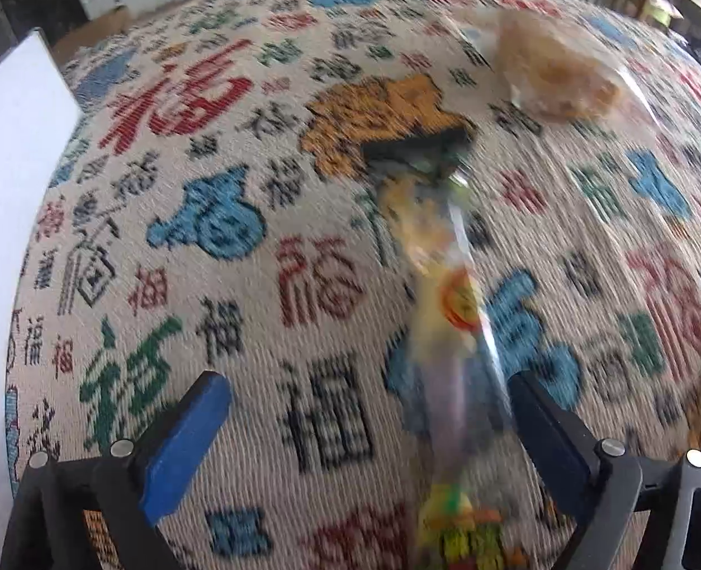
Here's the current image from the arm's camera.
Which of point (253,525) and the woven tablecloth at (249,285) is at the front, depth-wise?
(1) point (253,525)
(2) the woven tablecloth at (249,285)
(1)
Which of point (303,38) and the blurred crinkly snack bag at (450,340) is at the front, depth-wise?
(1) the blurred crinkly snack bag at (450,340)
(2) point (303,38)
(1)
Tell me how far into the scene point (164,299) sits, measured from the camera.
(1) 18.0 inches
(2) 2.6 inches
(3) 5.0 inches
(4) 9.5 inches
(3)
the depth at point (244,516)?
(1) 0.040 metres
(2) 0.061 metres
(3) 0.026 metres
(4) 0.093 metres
(4)
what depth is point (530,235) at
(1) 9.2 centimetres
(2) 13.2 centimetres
(2)
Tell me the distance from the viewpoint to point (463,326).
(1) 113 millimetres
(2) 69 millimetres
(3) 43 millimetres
(1)
